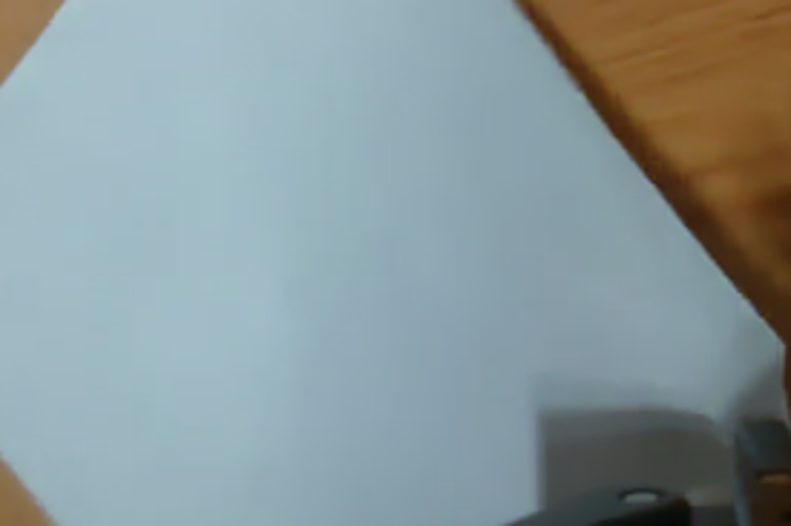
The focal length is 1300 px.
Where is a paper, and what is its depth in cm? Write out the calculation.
Position in the image: (280, 222)
Endpoints: (23, 478), (552, 57)
Span in the image = √((552 - 23)² + (478 - 57)²) = 676 px
Physical span ≈ 21.0 cm
Depth = focal length × physical span / span in the image = 1300 × 21.0 / 676 = 40.4 cm
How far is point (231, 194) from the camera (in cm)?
38.8
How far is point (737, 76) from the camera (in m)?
0.428
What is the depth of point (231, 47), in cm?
38.9
